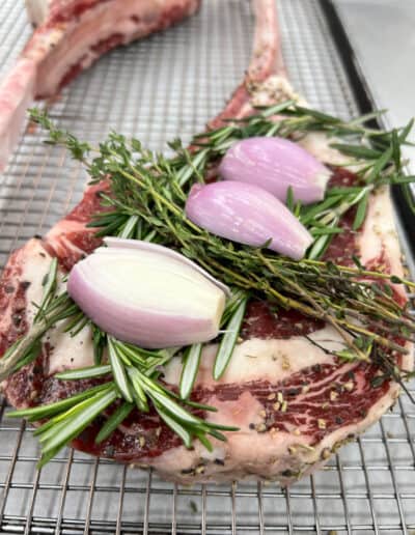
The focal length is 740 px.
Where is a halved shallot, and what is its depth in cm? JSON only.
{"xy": [146, 294], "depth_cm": 25.6}
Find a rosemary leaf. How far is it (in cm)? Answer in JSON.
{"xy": [56, 405], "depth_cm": 24.5}
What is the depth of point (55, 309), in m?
0.266
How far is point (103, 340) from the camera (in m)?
0.264
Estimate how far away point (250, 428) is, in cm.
26.0
